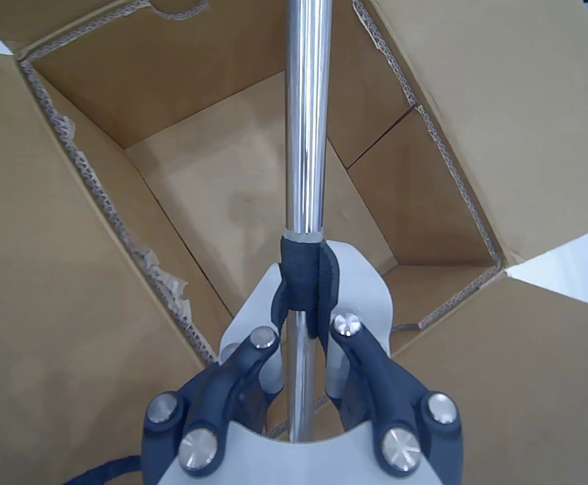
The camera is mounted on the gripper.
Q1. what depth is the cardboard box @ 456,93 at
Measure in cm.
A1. 18.6

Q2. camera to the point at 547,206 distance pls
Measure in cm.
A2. 18.1

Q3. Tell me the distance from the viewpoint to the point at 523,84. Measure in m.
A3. 0.173

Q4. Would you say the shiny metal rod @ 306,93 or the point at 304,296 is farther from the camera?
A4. point at 304,296

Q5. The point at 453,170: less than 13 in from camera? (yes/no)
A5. yes

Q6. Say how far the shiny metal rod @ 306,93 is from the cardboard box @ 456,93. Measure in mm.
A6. 152

